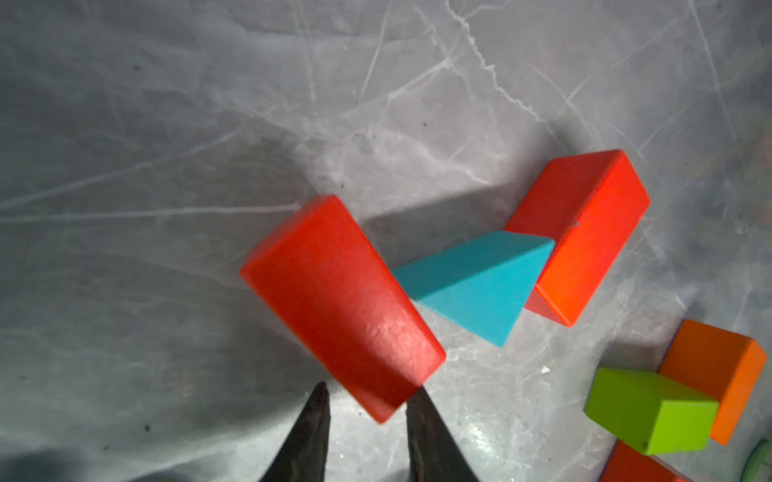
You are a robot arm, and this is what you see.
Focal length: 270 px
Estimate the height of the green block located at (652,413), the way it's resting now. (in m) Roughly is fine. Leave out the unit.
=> 0.03
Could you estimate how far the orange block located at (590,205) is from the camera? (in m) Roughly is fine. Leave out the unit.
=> 0.10
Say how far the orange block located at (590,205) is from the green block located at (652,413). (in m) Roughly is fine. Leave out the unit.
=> 0.12
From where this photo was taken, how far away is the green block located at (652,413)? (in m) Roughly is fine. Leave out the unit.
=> 0.14
